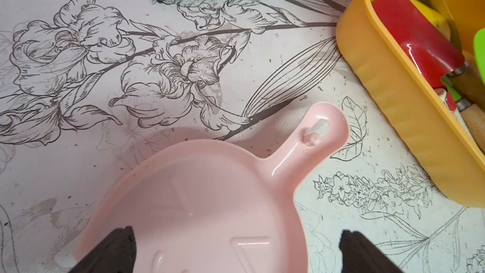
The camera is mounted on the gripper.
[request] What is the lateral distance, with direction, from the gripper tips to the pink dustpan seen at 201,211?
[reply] Centering the tool tip on the pink dustpan seen at 201,211 calls for a sideways translation of 0.028 m left.
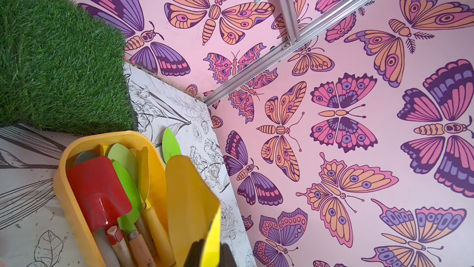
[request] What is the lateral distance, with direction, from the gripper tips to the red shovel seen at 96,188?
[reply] Centering the tool tip on the red shovel seen at 96,188 calls for a sideways translation of 0.158 m left.
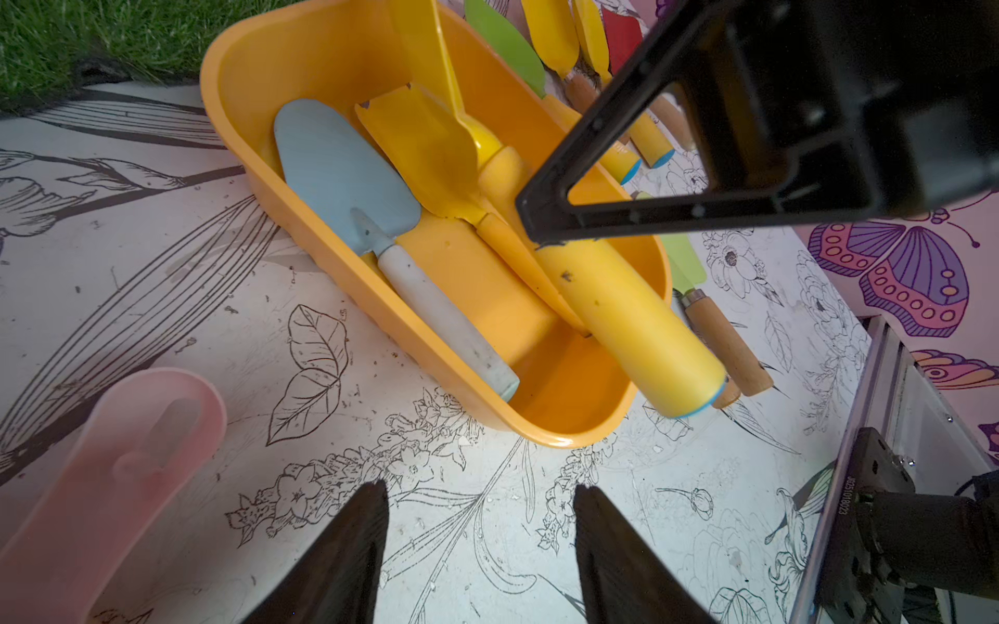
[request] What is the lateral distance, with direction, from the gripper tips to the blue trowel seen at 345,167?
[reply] Centering the tool tip on the blue trowel seen at 345,167 calls for a sideways translation of 0.077 m left.
